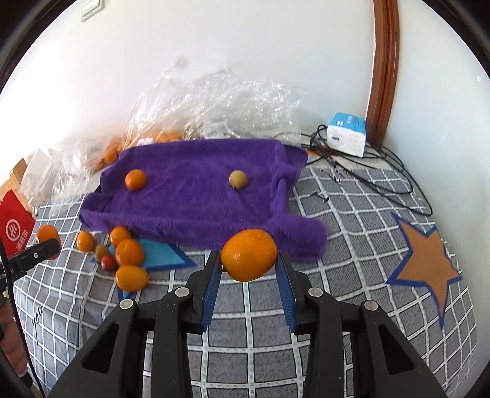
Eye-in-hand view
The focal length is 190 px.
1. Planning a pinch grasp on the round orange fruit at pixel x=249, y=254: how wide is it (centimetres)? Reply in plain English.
To grasp the round orange fruit at pixel x=249, y=254, the gripper must open about 3.4 centimetres.
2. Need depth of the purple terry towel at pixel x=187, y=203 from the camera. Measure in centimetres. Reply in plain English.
From where the picture was taken, the purple terry towel at pixel x=187, y=203 is about 27.0 centimetres away.
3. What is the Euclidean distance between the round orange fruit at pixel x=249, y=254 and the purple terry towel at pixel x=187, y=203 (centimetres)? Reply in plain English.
Between the round orange fruit at pixel x=249, y=254 and the purple terry towel at pixel x=187, y=203, the distance is 19.1 centimetres.
